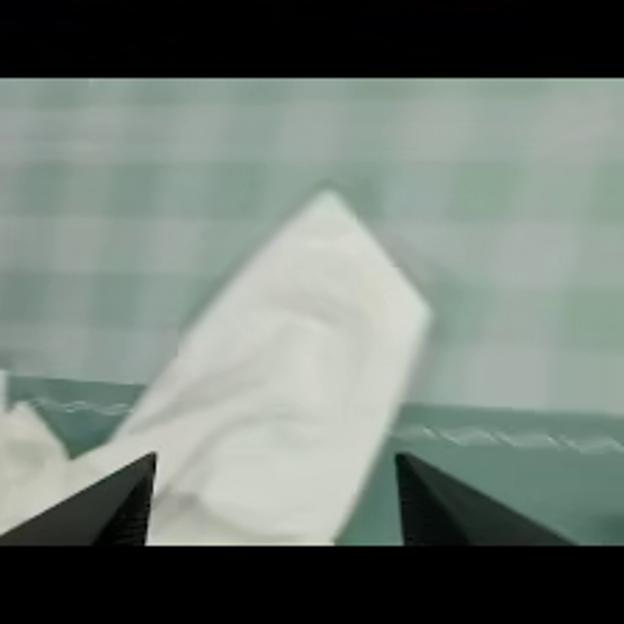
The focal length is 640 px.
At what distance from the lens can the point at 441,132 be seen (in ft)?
1.29

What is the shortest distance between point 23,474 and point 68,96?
28.4 cm

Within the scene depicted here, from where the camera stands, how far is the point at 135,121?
1.505 feet

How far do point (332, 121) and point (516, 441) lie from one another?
233 mm

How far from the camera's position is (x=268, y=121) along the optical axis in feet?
1.41

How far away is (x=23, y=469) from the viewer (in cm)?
47.8

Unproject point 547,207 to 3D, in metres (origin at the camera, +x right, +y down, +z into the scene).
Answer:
(0.163, -0.082, 0.378)

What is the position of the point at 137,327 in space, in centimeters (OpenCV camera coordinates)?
(-9.7, -1.4, 46.3)

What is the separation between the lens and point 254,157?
431mm

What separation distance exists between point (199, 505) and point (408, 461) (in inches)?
10.81

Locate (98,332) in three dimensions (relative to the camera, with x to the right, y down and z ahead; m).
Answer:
(-0.127, -0.010, 0.473)

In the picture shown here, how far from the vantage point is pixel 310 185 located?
42.1 cm

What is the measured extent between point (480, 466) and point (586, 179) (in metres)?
0.18

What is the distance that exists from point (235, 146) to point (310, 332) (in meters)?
0.14

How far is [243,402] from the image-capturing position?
43.4 cm

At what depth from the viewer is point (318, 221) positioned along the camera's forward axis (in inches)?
16.52

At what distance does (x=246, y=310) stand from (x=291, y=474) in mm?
115

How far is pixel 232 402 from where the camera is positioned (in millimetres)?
436
